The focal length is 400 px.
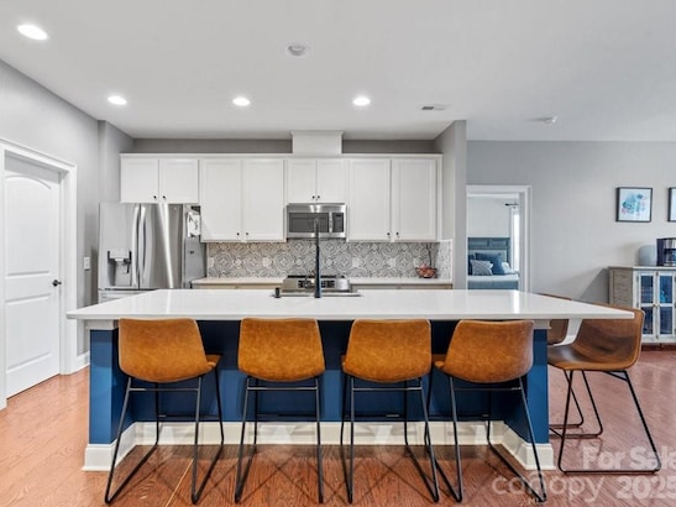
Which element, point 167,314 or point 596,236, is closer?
point 167,314

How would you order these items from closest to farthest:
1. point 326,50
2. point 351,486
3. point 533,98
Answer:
point 351,486, point 326,50, point 533,98

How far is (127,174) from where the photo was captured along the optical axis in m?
4.63

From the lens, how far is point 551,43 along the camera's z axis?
283 cm

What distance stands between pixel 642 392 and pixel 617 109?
2703 mm

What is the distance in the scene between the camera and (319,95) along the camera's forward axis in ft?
11.9

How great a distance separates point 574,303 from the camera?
8.03ft

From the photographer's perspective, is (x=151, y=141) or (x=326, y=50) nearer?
(x=326, y=50)

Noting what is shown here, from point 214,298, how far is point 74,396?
1721 millimetres

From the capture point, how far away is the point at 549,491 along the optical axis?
6.84 feet

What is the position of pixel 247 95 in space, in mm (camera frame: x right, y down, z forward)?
(-821, -1423, 3605)

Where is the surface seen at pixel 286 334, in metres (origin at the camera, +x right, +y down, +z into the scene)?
(-0.25, 0.39, 1.93)

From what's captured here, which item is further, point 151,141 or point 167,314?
point 151,141

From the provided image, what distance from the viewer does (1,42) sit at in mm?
2621

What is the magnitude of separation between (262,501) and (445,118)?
3.88m

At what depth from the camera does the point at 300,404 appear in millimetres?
2442

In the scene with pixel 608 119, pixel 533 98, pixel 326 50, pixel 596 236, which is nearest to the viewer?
pixel 326 50

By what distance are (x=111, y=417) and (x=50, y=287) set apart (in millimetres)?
2100

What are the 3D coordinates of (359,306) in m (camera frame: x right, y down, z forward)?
(0.11, 0.30, 2.29)

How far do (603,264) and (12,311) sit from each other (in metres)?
6.52

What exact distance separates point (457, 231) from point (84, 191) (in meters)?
3.95

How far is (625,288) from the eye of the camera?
202 inches

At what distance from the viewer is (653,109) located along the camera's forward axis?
424cm
